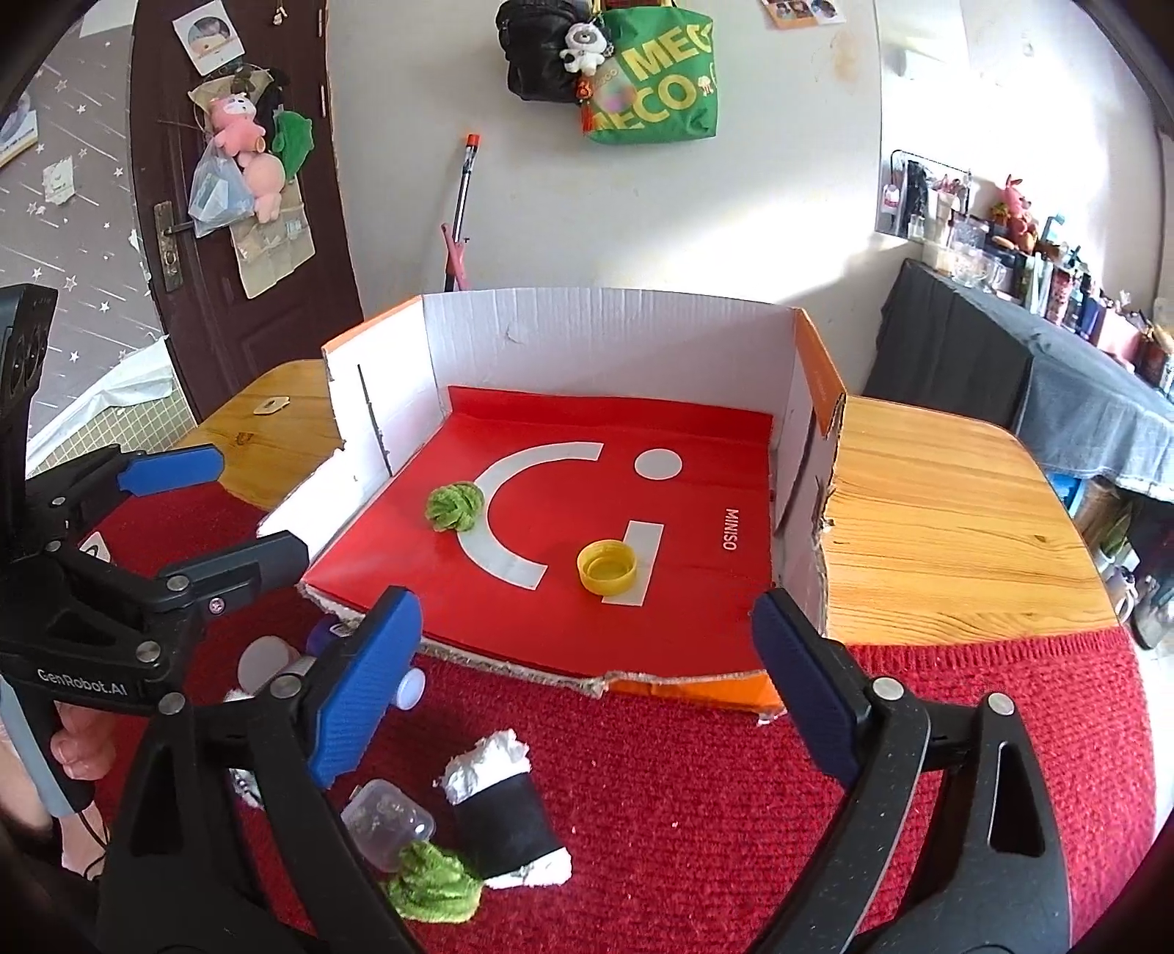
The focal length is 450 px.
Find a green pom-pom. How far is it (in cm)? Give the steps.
Location: (454, 505)
Opposite edges: (453, 484), (455, 529)
Size in the image = √((455 - 453)² + (529 - 484)²) = 45 px
Actual size ≈ 2.7 cm
Depth = focal length × actual size / size in the image = 450 × 2.7 / 45 = 27.0 cm
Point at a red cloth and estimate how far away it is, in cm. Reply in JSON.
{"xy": [690, 816], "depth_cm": 13.3}
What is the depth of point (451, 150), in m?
1.079
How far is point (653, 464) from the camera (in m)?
0.305
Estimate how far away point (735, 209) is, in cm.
101.3
